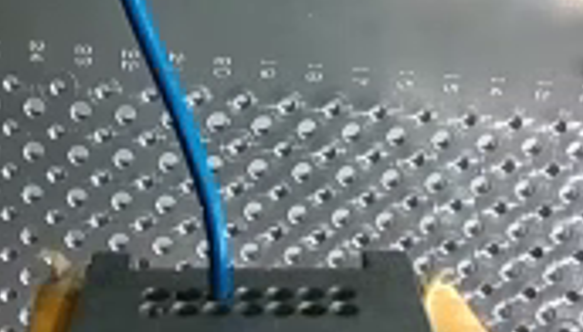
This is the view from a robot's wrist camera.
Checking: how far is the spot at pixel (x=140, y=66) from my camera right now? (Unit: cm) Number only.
43.6
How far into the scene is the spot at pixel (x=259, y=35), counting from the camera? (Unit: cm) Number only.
43.5
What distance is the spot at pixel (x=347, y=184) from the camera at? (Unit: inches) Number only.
18.0
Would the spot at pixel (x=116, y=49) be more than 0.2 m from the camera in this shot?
Yes
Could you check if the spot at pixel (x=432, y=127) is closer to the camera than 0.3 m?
No
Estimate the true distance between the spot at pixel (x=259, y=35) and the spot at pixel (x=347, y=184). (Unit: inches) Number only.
3.1
